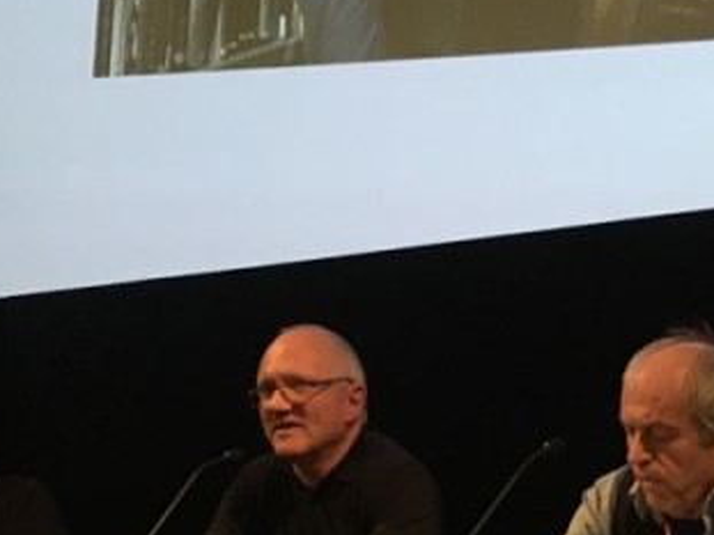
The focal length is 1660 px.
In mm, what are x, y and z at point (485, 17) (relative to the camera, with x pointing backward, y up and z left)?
(-3146, 467, -242)

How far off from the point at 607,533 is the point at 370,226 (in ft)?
3.54

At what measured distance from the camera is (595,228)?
3.03m

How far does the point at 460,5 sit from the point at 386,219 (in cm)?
43

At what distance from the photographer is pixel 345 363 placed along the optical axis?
2746mm

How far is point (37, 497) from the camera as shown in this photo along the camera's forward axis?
3.13 meters

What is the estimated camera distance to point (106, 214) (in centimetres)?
385

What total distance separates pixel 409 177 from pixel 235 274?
24.7 inches

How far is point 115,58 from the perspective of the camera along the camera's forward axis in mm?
3884

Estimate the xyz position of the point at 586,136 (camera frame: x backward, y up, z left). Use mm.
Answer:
(-2997, 234, -413)

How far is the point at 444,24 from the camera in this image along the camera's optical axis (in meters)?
3.21

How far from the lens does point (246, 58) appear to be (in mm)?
3575

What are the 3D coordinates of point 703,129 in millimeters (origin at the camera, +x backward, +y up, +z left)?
(-2841, 234, -592)

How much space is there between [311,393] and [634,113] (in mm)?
773

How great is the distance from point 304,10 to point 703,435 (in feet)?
5.14

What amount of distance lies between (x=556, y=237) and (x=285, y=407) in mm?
717

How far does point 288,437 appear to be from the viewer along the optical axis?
2714 millimetres

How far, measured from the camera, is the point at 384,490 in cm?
264
